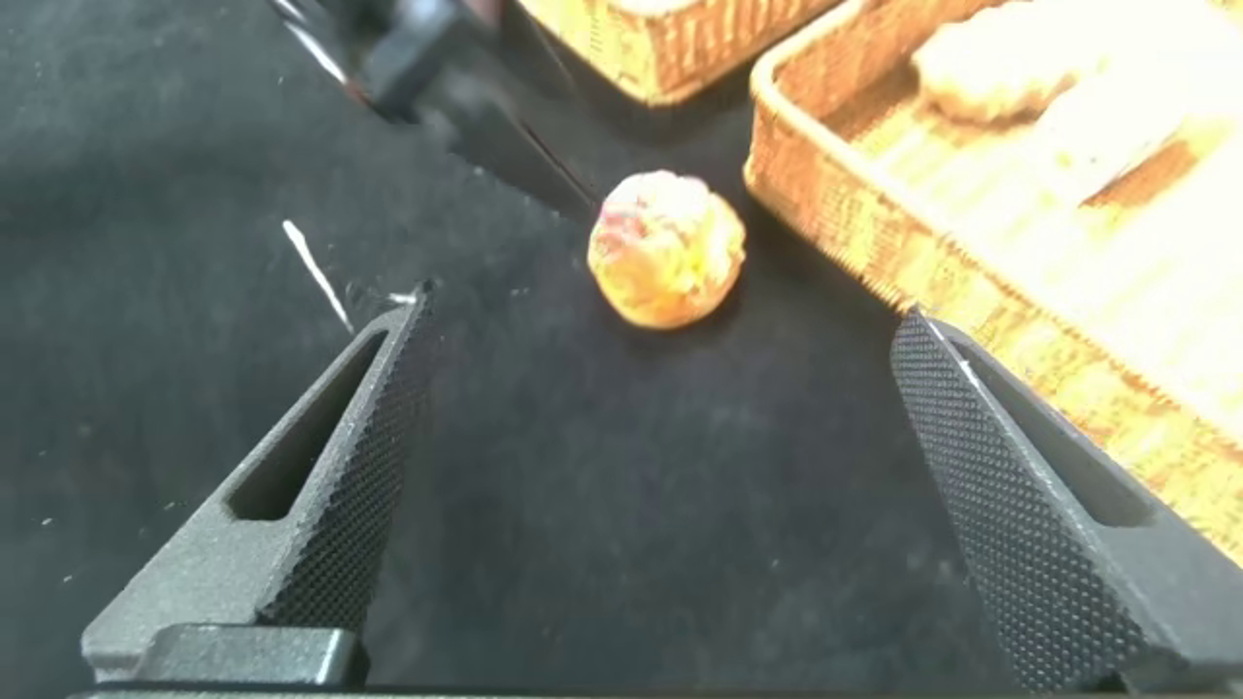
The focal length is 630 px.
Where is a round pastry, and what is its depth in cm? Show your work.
Pixel: (667, 249)
Edges: (617, 312), (710, 189)
Apparent size = √((710 − 617)² + (312 − 189)²) = 154 px
True size ≈ 7.6 cm
Depth = focal length × true size / apparent size = 630 × 7.6 / 154 = 31.1 cm
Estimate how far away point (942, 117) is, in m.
0.377
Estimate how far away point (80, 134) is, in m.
0.469
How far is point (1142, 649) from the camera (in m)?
0.065
